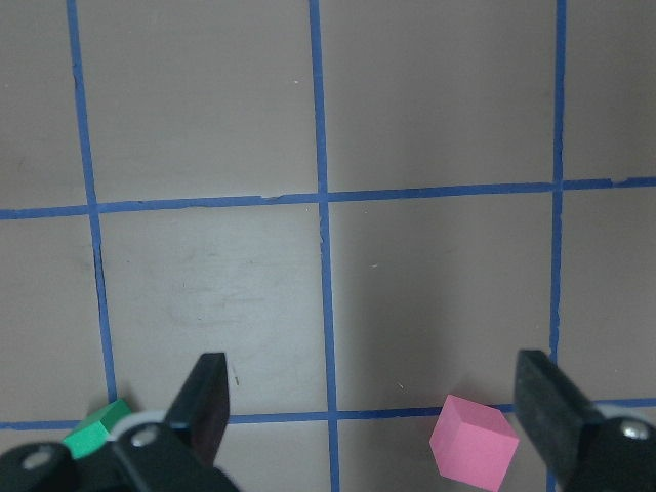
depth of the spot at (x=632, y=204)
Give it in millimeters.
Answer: roughly 486 mm
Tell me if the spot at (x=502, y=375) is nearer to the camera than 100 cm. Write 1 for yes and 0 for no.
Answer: 1
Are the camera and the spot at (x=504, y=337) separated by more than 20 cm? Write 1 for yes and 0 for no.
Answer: 1
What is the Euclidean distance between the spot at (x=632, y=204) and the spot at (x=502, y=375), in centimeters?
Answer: roughly 22.1 cm
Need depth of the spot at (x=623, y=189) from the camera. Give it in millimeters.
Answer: roughly 485 mm
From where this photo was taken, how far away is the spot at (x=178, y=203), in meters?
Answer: roughly 0.490 m
